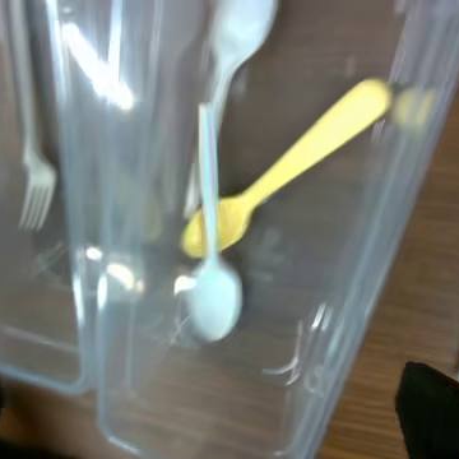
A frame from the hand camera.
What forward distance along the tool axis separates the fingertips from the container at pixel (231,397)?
~188 mm
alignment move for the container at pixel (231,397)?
27 mm to the right / 206 mm down
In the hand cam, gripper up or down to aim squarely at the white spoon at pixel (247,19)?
Up
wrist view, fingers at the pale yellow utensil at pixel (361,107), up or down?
Up
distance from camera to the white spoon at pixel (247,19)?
~237 mm
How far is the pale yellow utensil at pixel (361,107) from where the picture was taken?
~231 mm
